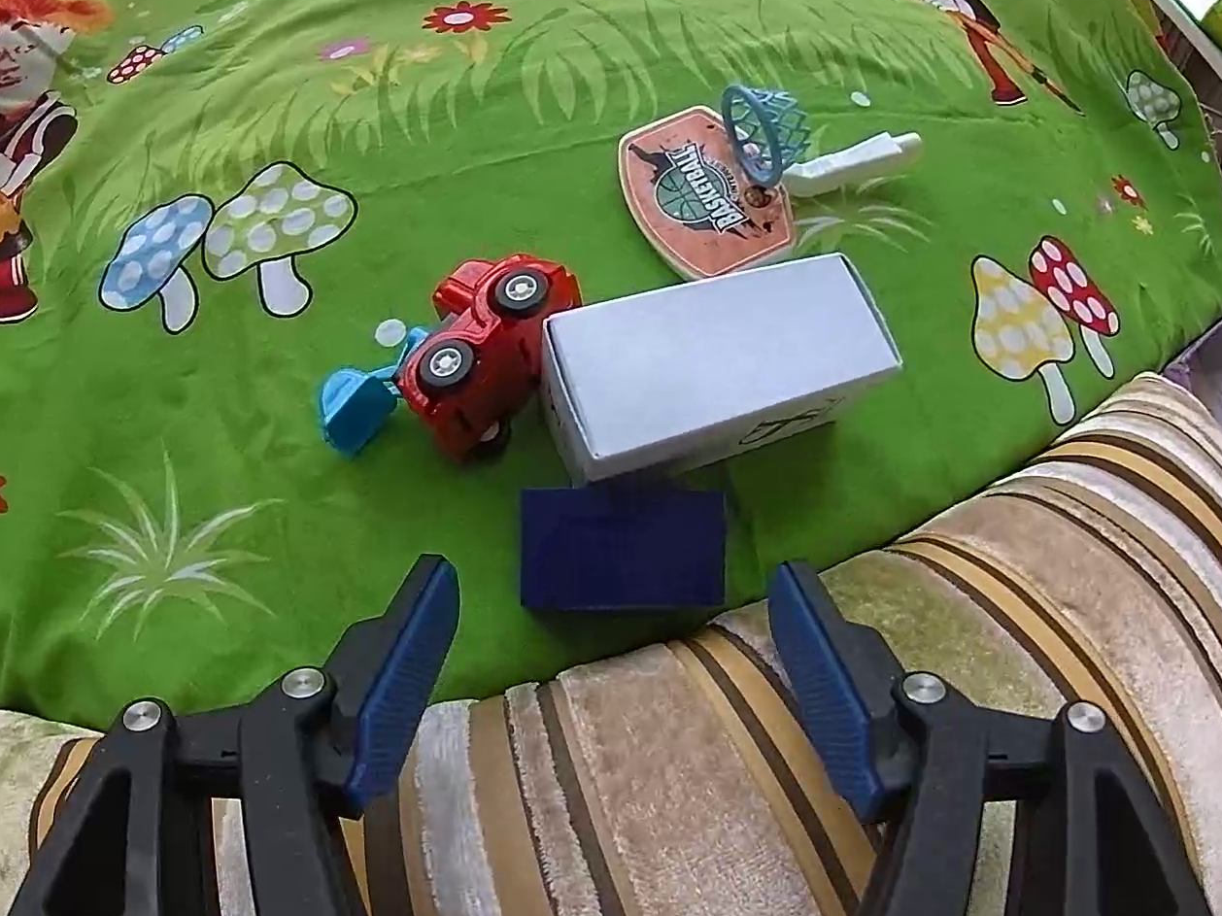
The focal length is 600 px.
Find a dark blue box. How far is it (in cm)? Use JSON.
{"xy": [624, 551], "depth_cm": 13.4}
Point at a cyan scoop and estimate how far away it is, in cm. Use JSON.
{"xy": [355, 408], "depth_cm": 14.7}
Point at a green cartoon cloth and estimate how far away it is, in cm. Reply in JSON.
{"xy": [253, 418], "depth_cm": 15.5}
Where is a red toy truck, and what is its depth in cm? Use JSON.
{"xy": [486, 350], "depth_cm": 13.8}
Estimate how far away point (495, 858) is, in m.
0.082
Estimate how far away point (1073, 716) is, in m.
0.060
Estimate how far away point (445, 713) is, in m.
0.121
